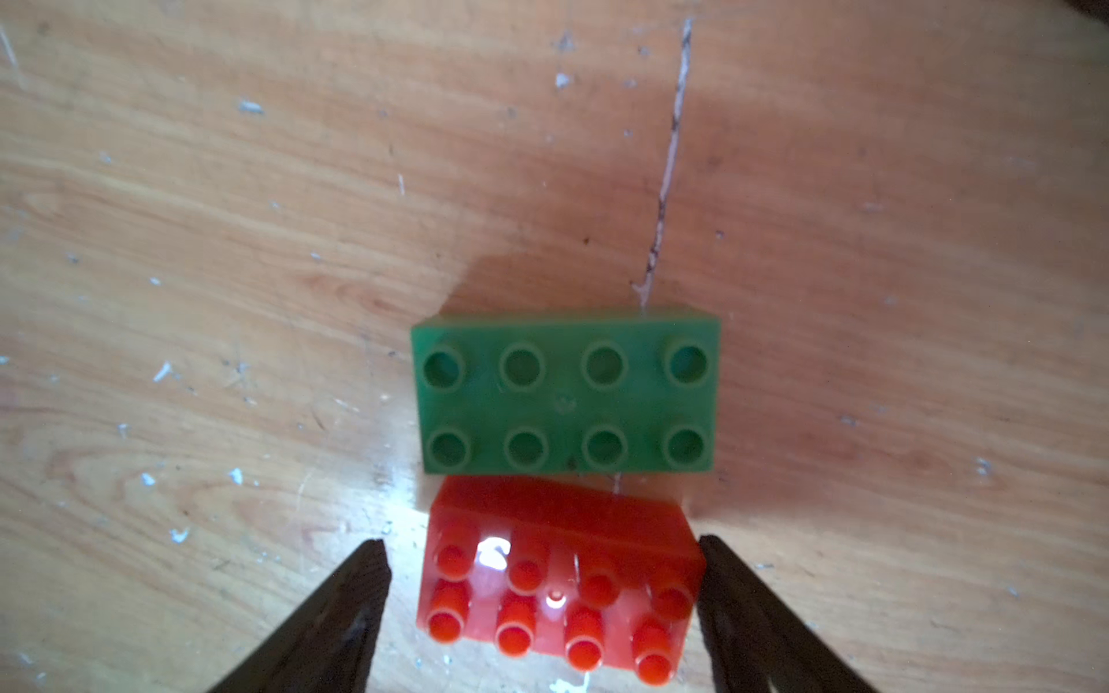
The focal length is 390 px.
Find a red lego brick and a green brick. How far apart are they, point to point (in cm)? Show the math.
Red lego brick: at (564, 571), depth ≈ 8.8 cm
Green brick: at (540, 393), depth ≈ 8.0 cm
Gap across the image ≈ 3.9 cm
Depth gap = 8.8 - 8.0 = 0.8 cm
Straight-line distance = √(gap across the image² + depth gap²) = √(3.9² + 0.8²) = 4.0 cm
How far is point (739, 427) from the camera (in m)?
0.103
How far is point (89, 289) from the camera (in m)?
0.105
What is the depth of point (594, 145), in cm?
9.2
